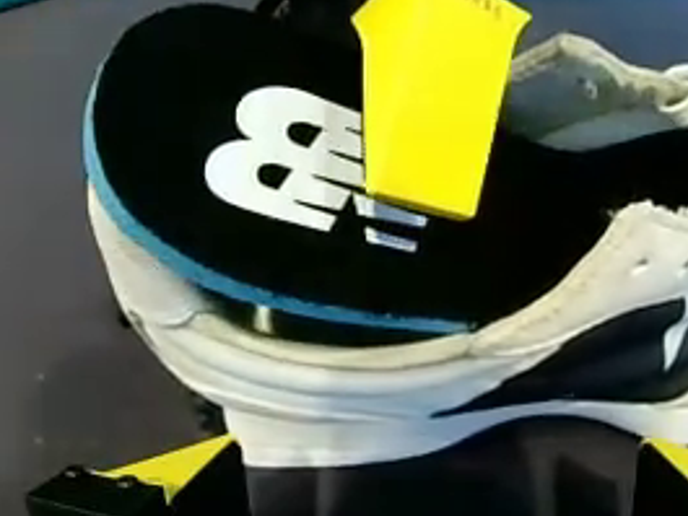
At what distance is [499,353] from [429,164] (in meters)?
0.042

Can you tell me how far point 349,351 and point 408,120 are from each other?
52 millimetres

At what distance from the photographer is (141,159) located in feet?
0.249

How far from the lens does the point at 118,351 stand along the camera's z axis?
21.5 cm

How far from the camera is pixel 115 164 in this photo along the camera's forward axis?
0.243ft

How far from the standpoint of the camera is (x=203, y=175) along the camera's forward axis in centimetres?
8.0

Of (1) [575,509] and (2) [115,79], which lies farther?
(1) [575,509]

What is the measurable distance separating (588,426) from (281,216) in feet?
0.487

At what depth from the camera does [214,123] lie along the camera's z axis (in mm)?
84

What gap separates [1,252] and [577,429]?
280mm

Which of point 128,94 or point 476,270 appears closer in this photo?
point 128,94

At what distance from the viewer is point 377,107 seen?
8.7cm

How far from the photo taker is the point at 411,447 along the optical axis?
0.567ft

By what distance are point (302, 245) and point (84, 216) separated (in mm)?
207

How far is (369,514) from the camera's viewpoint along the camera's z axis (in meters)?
0.174

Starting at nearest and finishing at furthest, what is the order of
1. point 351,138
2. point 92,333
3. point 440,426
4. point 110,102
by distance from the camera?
point 110,102, point 351,138, point 440,426, point 92,333

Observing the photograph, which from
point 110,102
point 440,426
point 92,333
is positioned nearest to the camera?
point 110,102

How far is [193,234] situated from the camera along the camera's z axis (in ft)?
0.252

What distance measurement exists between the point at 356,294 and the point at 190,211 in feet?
0.096

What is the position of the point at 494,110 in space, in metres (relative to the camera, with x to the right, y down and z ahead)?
(0.025, -0.025, 0.086)

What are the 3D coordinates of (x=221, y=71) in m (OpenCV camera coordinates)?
(-0.021, -0.031, 0.087)

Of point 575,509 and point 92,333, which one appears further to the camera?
point 92,333

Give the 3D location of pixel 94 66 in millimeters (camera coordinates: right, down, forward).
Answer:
(-162, -117, 307)
